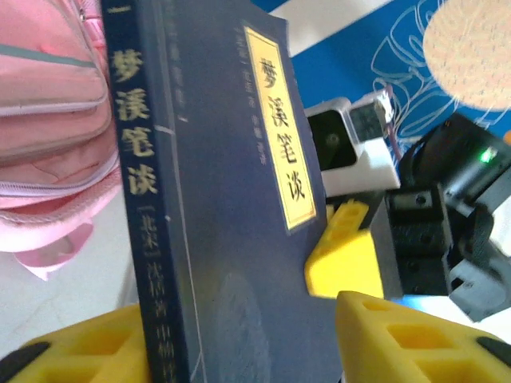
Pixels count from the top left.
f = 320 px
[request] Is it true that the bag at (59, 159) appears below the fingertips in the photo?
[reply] No.
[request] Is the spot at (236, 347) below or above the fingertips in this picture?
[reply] In the picture, the spot at (236, 347) is below the fingertips.
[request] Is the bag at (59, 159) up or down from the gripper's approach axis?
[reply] Go down.
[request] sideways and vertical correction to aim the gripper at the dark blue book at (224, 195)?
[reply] Shift it 0.4 inches left and 1.2 inches up.
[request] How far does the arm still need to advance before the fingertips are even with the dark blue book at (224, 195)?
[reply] I'd say 0.6 inches.
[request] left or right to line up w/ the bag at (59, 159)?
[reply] Easy: left.
